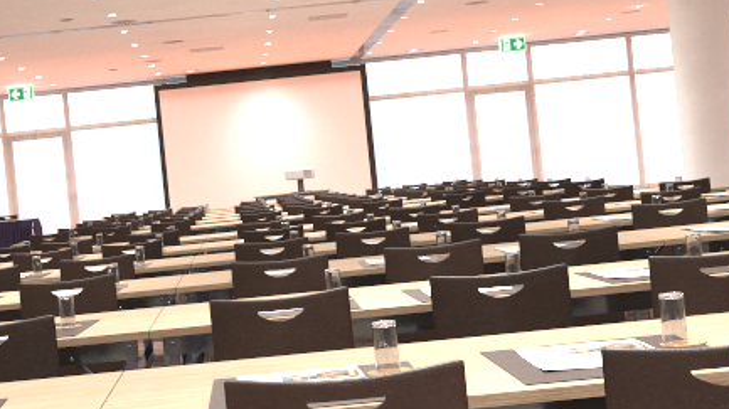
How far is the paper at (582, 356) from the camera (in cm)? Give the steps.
Edges: (518, 355), (650, 346)
Physical size ≈ 29.4 cm
Size in pixels = √((650 - 518)² + (355 - 346)²) = 132 px
Focal length ≈ 1490 px
Distance from the camera = focal length × physical size / size in pixels = 1490 × 29.4 / 132 = 331.9 cm
